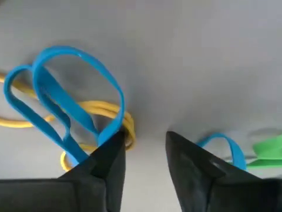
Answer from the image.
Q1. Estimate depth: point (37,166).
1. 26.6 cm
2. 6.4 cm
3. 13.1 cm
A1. 3.

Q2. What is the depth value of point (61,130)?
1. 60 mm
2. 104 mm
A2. 2.

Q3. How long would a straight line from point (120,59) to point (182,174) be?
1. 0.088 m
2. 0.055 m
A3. 2.

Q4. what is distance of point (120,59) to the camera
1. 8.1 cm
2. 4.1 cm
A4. 1.

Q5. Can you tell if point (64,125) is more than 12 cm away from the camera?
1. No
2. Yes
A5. 1.

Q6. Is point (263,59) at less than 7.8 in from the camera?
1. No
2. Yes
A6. 2.

